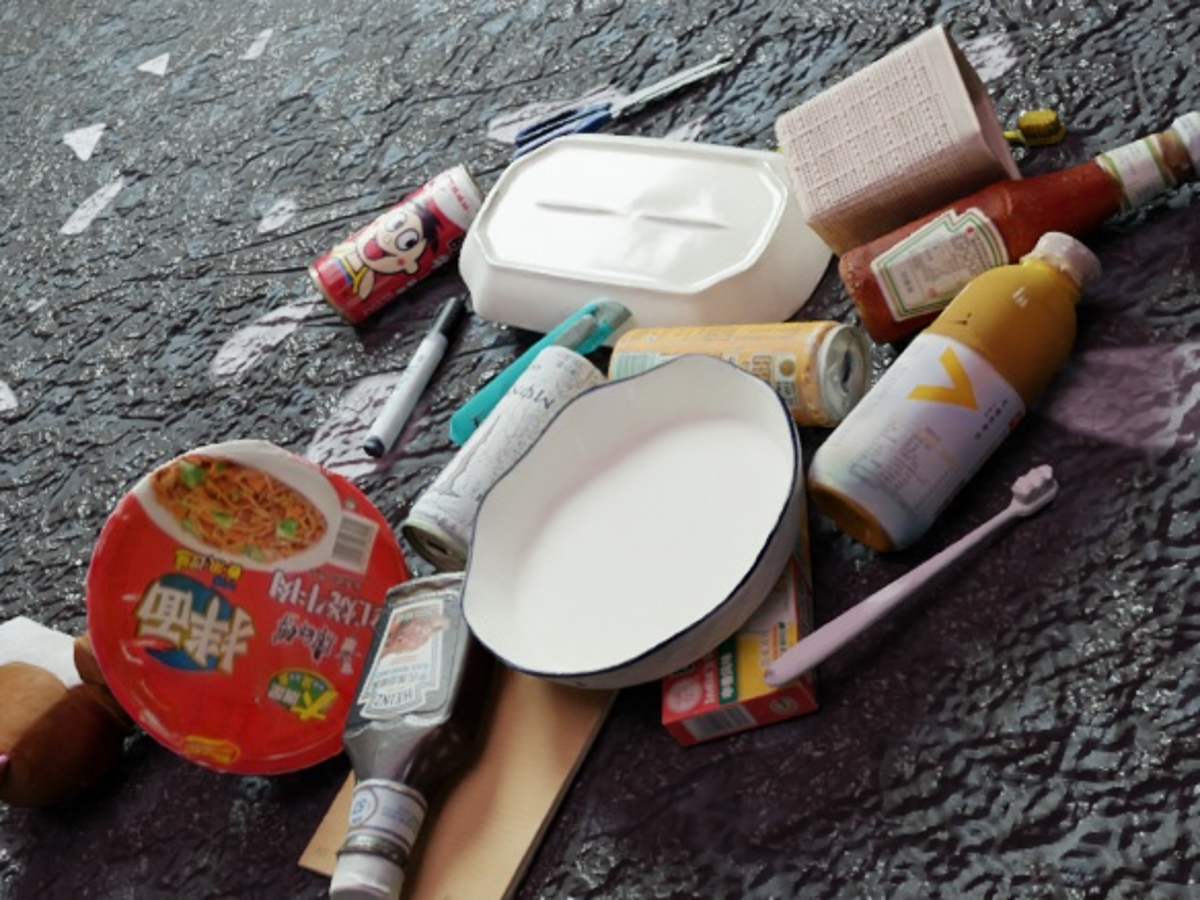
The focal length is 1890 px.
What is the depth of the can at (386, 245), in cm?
133.8
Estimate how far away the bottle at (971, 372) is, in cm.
97.0
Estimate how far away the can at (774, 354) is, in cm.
107.0
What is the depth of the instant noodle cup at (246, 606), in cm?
109.8
